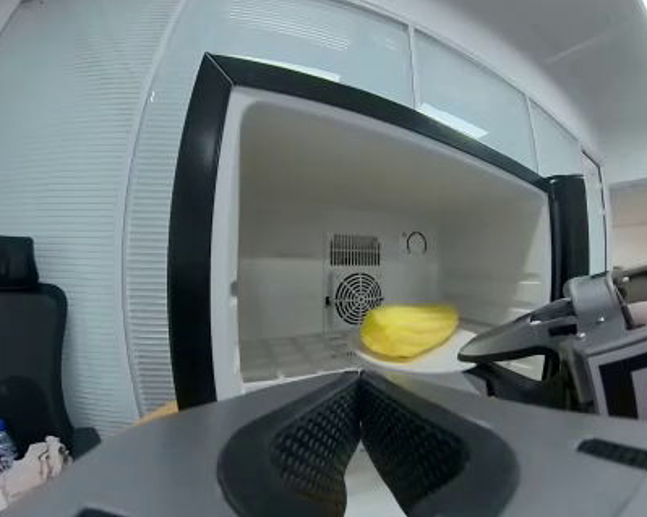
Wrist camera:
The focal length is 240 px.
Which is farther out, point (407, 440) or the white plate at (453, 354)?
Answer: It's the white plate at (453, 354).
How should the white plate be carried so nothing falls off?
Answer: Keep it level and move slowly.
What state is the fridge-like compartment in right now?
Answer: Open, with its inside visible.
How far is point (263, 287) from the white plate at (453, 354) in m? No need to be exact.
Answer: About 0.23 metres, straight-line.
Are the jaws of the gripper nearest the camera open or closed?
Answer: The gripper's jaws look closed, with their tips meeting.
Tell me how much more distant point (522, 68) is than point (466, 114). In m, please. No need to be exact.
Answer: 0.24 metres behind.
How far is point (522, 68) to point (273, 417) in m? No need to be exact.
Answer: That's roughly 2.54 metres.
